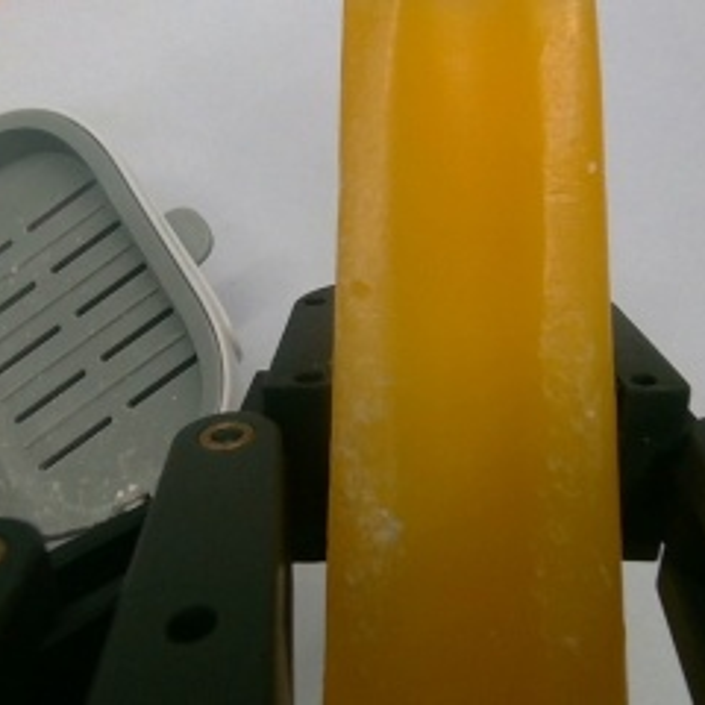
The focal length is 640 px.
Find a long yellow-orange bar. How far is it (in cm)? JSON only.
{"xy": [474, 506], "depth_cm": 7.1}
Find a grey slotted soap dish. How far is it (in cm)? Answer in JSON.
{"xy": [33, 351], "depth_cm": 18.8}
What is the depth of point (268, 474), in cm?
7.1
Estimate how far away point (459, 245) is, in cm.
7.6
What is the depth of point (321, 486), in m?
0.085
